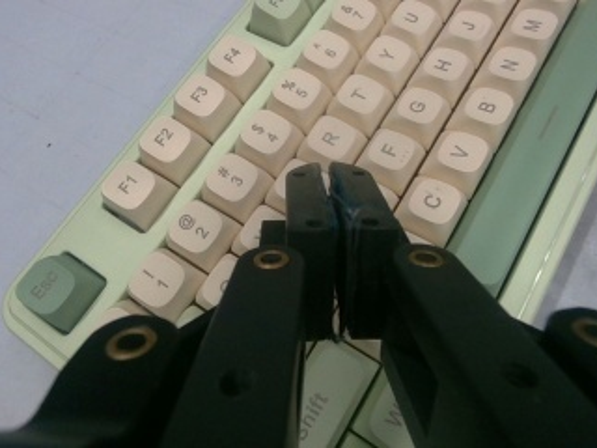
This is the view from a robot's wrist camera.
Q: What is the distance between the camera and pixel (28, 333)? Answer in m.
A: approx. 0.125 m
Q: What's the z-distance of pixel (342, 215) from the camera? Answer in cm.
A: approx. 9.1 cm
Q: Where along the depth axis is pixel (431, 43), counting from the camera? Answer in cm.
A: approx. 14.5 cm
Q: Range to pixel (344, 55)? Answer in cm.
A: approx. 13.9 cm
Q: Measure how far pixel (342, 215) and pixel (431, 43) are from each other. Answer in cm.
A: approx. 9.2 cm
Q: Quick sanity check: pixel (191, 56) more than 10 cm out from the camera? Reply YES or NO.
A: YES
